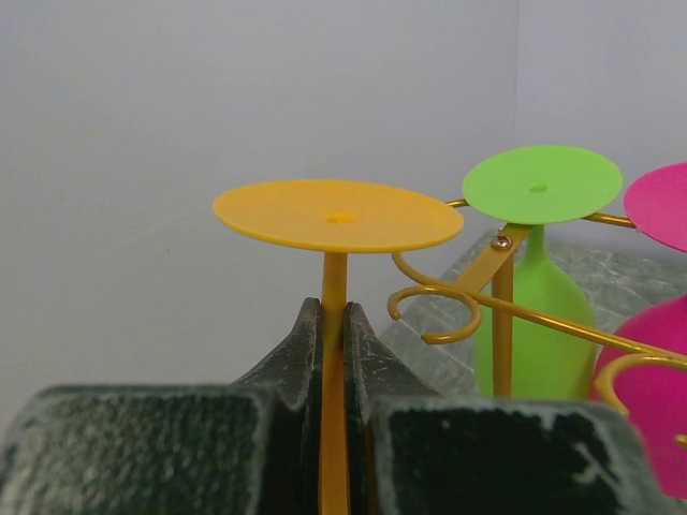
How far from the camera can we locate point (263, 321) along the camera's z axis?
46.2 centimetres

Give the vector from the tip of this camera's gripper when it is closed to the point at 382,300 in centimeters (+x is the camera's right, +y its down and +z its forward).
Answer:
(5.9, 4.2, 48.0)

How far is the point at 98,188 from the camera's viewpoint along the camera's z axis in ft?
1.008

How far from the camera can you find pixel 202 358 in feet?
1.359

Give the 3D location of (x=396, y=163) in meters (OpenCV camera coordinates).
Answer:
(0.073, -0.130, 0.564)

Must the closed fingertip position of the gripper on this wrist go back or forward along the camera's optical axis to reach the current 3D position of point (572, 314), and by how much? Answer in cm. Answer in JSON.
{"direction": "forward", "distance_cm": 9.9}

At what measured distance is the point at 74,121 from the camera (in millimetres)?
286

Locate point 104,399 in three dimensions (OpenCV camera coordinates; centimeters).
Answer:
(-2.1, 1.2, 3.6)

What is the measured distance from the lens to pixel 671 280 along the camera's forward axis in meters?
0.634

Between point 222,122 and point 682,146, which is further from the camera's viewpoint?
point 682,146

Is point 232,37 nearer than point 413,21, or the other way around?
point 232,37

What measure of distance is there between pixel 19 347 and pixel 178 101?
0.216 meters

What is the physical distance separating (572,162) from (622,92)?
55.9cm

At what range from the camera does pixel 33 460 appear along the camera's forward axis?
0.105ft

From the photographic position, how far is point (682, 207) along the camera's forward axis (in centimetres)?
17.2

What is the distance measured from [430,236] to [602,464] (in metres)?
0.087

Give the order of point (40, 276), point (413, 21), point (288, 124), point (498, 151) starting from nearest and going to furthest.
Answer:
1. point (40, 276)
2. point (288, 124)
3. point (413, 21)
4. point (498, 151)

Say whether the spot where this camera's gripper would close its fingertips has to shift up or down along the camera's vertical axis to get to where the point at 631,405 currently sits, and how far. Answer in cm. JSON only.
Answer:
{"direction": "down", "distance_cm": 5.8}

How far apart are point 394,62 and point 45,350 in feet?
1.525

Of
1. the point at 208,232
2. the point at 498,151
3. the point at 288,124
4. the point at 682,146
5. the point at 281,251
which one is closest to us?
the point at 208,232

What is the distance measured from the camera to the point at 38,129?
27.2 centimetres

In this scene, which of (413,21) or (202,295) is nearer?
(202,295)

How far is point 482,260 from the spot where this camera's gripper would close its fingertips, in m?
0.072

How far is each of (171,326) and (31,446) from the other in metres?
0.374

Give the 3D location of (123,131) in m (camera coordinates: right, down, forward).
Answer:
(-0.163, -0.096, 0.311)

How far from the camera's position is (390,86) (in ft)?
1.689

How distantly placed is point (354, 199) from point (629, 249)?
0.774m
